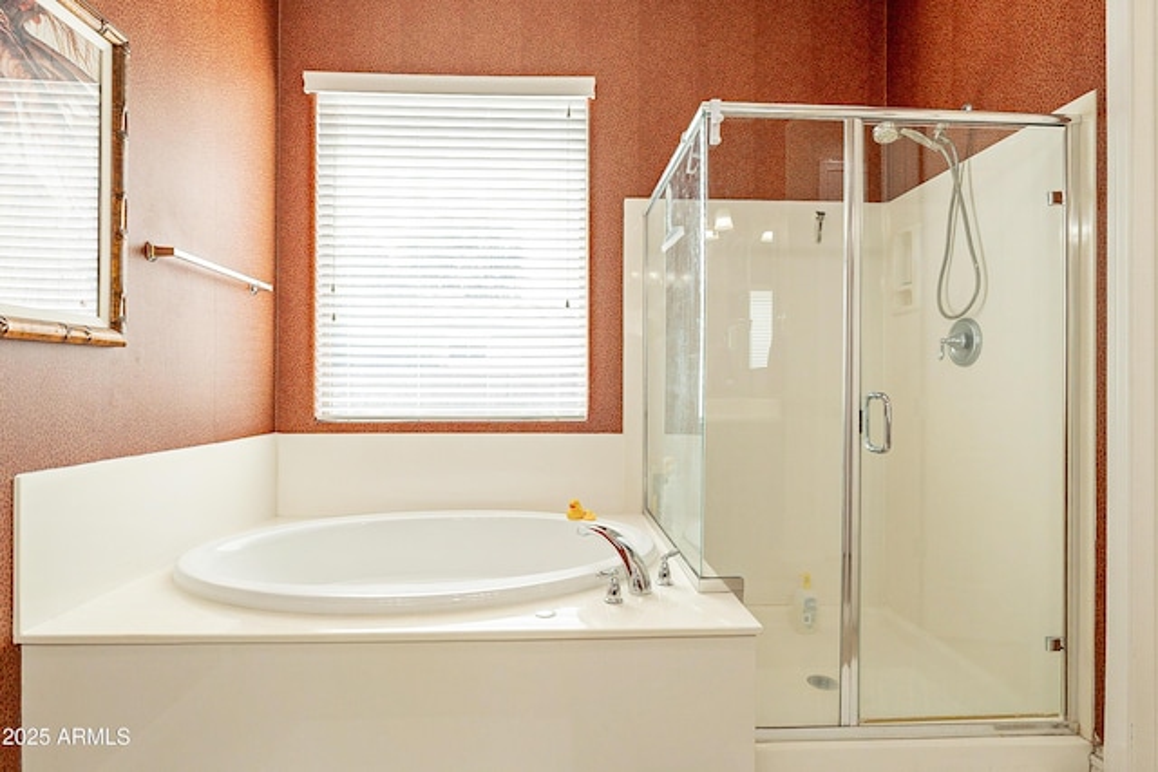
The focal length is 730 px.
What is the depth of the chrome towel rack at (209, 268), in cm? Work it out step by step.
Opposite edges: (142, 248), (273, 288)
Physical size ≈ 38.4 cm
Apparent size = √((273 - 142)² + (288 - 248)²) = 137 px
Depth = focal length · physical size / apparent size = 730 · 38.4 / 137 = 204.6 cm
